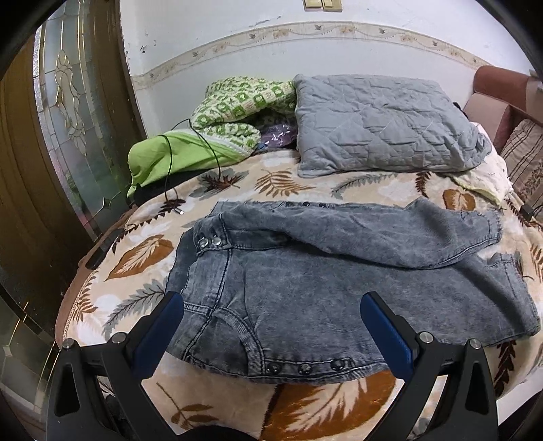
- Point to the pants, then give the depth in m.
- <305, 288>, 0.249 m
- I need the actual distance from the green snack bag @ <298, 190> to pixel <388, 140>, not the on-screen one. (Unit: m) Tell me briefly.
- This image doesn't seem to have a green snack bag in it.
